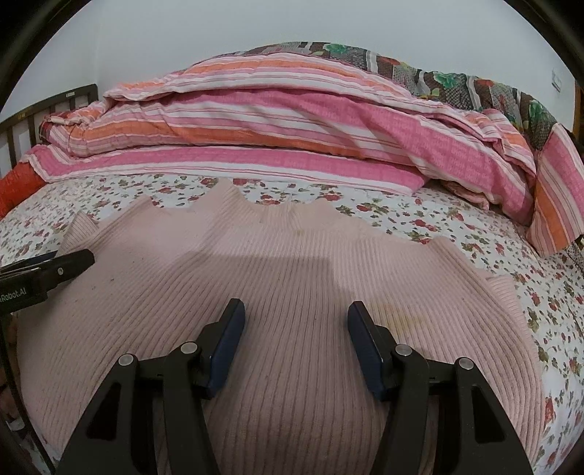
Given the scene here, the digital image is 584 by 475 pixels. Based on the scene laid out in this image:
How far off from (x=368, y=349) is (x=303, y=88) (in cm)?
38.1

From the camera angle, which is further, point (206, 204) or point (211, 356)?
point (206, 204)

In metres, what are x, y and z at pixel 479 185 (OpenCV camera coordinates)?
(0.349, -0.121, 0.311)

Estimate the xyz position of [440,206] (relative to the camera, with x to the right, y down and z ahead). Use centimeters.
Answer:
(22.8, -6.6, 30.1)

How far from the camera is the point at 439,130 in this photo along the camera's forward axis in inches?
11.80

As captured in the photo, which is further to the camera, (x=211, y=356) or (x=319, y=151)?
(x=319, y=151)

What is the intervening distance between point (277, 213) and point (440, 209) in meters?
0.259

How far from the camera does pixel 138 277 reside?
0.402 feet

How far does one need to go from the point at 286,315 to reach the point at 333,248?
7.4 cm

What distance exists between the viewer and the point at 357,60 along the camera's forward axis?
35.9 cm

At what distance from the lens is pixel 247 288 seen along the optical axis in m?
0.131

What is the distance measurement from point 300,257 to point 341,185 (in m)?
0.195

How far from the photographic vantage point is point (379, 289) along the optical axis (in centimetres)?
13.8

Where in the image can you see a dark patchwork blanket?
[456, 80]

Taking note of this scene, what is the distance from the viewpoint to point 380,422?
0.229 feet

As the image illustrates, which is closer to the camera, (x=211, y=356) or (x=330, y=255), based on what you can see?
(x=211, y=356)

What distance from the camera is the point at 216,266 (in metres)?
0.142

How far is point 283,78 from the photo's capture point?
300mm
